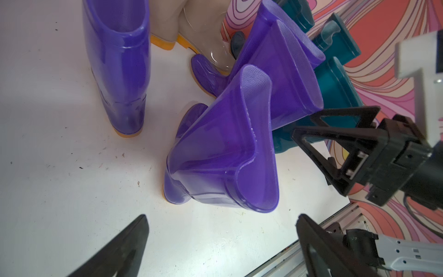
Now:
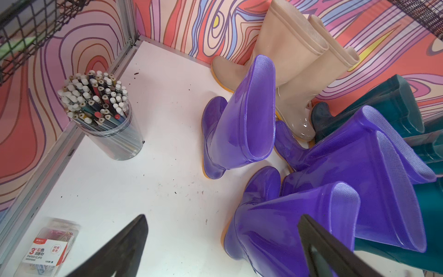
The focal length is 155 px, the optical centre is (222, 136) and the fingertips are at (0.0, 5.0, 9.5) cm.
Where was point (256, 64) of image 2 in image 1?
out of view
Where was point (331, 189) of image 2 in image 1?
[240, 77]
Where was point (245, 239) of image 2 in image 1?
[177, 173]
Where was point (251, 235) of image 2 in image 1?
[186, 165]
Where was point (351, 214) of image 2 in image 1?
[265, 101]
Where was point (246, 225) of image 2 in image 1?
[178, 159]
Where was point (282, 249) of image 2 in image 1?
[218, 157]
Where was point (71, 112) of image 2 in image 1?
out of view
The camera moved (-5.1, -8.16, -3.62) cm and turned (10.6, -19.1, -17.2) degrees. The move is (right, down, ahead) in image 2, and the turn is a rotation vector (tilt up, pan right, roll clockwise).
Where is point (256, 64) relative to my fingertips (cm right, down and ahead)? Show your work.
Same point in image 1: out of view, so can't triangulate
Depth ≈ 23.8 cm
Right of the camera ≈ 5.3 cm
Down from the camera ≈ -10.4 cm
Offset = (right, down, depth) - fingertips = (5.3, -10.4, 23.8) - (0.0, 5.0, 9.5) = (5.3, -15.4, 14.3) cm
Between the fingers? no
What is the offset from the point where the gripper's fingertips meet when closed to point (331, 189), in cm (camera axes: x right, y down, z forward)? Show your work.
Same point in image 1: (240, 77)
Lens distortion: small, but non-square pixels can throw off triangulation
Depth ≈ 19.7 cm
Right of the camera ≈ 13.9 cm
Down from the camera ≈ 6.3 cm
Offset = (right, down, depth) - fingertips = (13.9, 6.3, 19.7) - (0.0, 5.0, 9.5) = (13.9, 1.3, 10.2) cm
Between the fingers? no
